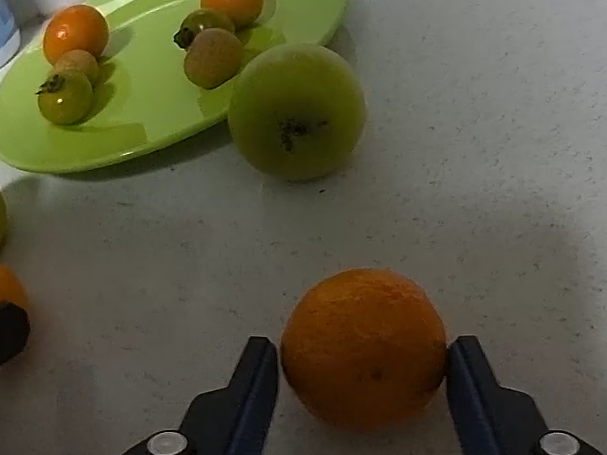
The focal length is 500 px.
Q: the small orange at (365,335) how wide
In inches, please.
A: For the small orange at (365,335), the width is 1.5 inches.
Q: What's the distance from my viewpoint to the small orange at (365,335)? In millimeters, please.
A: The depth of the small orange at (365,335) is 108 millimeters.
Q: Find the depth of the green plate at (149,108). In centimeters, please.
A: The distance between the lens and the green plate at (149,108) is 22.6 centimeters.
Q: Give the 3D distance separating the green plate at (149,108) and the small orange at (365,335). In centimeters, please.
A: The estimated distance from the small orange at (365,335) to the green plate at (149,108) is 17.6 centimeters.
